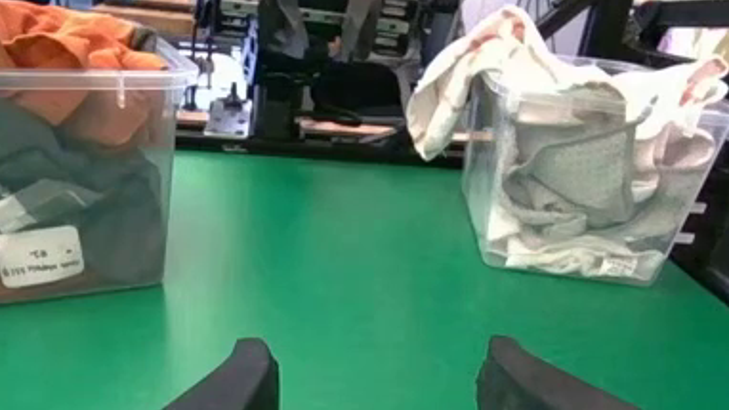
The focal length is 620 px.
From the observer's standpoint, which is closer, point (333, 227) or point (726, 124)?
point (726, 124)

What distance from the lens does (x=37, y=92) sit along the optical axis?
1.071 feet

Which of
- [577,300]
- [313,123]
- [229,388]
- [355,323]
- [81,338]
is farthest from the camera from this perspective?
[313,123]

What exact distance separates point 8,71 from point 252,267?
0.22 metres

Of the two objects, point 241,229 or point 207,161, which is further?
point 207,161

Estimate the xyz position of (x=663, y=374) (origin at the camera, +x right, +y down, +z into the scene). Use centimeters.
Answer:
(19.2, 11.1, 40.5)

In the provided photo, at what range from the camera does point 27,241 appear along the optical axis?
364 millimetres

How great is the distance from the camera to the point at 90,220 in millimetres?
381

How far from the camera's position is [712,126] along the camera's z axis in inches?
18.10

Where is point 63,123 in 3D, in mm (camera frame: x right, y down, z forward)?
(-171, -47, 344)

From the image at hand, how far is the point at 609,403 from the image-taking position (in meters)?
0.08

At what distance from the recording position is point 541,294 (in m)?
0.49

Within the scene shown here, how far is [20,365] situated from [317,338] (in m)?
0.17

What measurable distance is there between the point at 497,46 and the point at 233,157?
32.2 cm

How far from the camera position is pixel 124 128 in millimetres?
366

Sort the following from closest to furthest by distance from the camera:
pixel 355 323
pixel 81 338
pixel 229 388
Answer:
pixel 229 388, pixel 81 338, pixel 355 323

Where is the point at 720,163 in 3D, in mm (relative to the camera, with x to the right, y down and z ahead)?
(457, -52, 838)

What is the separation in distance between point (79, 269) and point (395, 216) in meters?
0.30

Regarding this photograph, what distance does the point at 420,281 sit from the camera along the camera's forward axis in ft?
1.59

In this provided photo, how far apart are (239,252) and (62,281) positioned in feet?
0.47

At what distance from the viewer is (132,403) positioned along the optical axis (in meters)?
0.31

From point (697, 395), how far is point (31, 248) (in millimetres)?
423
